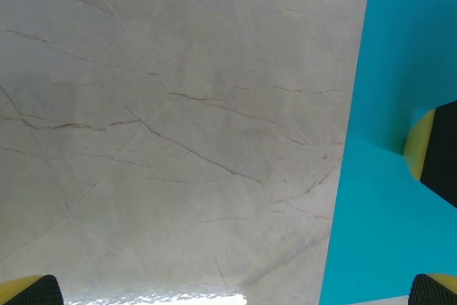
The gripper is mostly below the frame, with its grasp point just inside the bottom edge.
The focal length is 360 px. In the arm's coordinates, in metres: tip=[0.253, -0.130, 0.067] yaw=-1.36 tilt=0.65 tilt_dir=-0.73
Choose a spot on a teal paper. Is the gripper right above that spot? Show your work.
Teal paper: at (437, 47)
Spot straight below the gripper: (162, 239)
Gap right in the image ≈ 0.169 m
Gap up in the image ≈ 0.089 m
Image right, in the arm's axes = (cos(yaw), sin(yaw)) = (cos(-1.36), sin(-1.36)) = (0.209, -0.978)
Image up, in the arm's axes = (-sin(yaw), cos(yaw)) = (0.978, 0.209)
Move = gap right * image right + gap up * image up = 0.169 * (0.209, -0.978) + 0.089 * (0.978, 0.209) = (0.122, -0.147) m
Goal = tip + move = (0.253, -0.130) + (0.122, -0.147) = (0.375, -0.277) m
Distance to move = sqrt(0.122^2 + (-0.147)^2) = 0.191 m
Lined up (within 0.02 m)? 0.191 >= 0.02, so no
